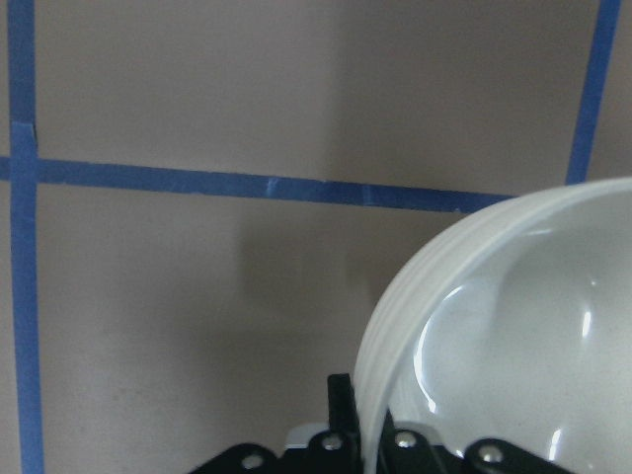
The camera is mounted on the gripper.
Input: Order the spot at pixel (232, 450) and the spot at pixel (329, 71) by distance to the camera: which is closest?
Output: spot at pixel (232, 450)
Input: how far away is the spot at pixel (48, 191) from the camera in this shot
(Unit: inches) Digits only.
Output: 7
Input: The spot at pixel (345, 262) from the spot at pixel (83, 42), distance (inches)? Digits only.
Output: 5
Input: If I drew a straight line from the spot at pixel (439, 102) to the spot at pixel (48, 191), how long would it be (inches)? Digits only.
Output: 7
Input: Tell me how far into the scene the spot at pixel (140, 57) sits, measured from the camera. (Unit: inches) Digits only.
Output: 7
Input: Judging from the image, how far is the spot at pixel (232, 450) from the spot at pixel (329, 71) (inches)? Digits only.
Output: 6
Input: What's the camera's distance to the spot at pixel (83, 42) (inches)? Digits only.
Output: 7
